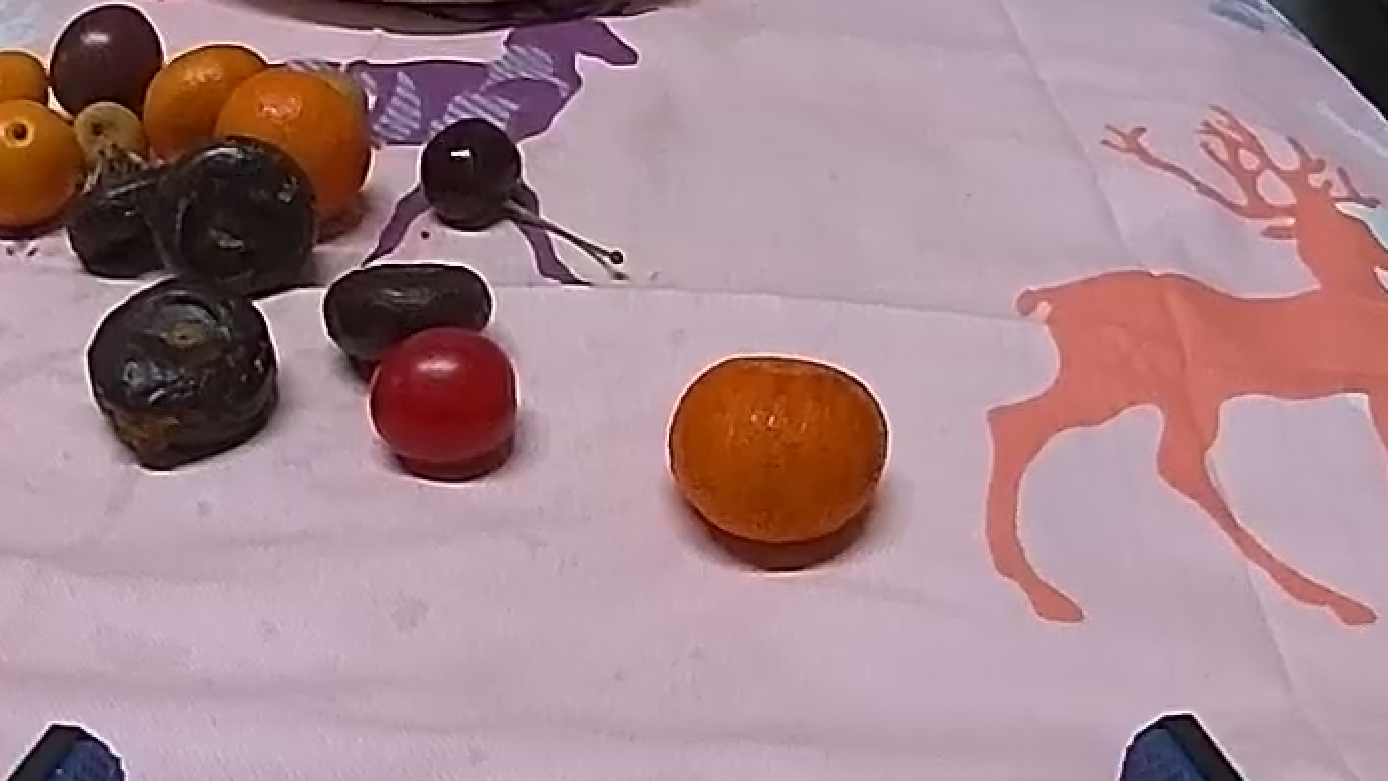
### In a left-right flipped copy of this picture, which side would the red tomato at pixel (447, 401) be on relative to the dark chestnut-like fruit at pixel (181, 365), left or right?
left

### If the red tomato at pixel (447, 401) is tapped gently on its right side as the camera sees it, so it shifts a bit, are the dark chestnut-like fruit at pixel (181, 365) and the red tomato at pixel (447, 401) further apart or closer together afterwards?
closer together

